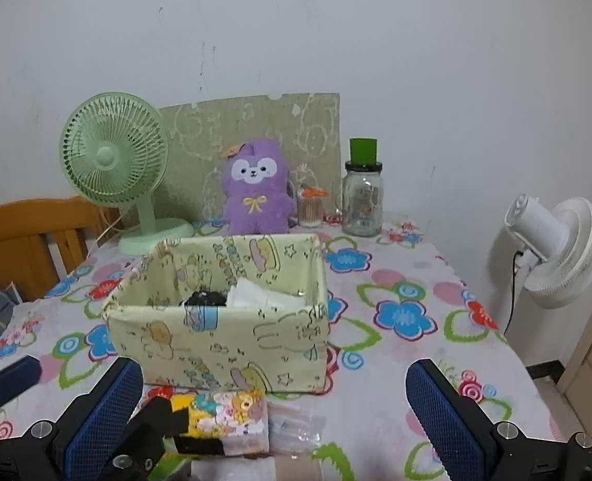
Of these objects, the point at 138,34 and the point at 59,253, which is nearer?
the point at 138,34

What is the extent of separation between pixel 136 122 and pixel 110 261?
0.905ft

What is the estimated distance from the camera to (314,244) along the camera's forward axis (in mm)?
347

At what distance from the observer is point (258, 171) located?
24.24 inches

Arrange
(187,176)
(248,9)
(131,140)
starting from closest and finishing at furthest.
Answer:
(131,140) → (248,9) → (187,176)

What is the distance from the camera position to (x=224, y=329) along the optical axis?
23.4cm

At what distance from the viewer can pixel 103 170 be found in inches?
18.31

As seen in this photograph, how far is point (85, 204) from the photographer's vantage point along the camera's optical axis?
2.243 ft

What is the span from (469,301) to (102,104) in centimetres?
64.7

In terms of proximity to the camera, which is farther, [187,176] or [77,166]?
[187,176]

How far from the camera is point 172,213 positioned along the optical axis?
2.433ft

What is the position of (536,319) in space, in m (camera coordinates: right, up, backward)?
(0.873, -0.255, -0.881)

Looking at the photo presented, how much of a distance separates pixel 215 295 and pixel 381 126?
53.1 cm

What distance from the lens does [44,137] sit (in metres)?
0.639

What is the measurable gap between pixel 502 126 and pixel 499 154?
74 millimetres

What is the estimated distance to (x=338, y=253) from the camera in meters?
0.545

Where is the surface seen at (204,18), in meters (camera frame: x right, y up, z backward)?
(-0.190, 0.501, -0.564)

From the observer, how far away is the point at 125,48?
57.6 centimetres

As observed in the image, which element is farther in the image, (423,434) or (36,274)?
(36,274)

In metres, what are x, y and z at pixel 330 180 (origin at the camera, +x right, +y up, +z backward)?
(0.079, 0.137, -0.716)

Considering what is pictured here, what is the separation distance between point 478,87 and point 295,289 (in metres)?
0.665

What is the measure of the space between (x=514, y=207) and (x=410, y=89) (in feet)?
1.181

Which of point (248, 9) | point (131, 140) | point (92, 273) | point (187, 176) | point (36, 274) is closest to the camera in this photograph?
point (131, 140)
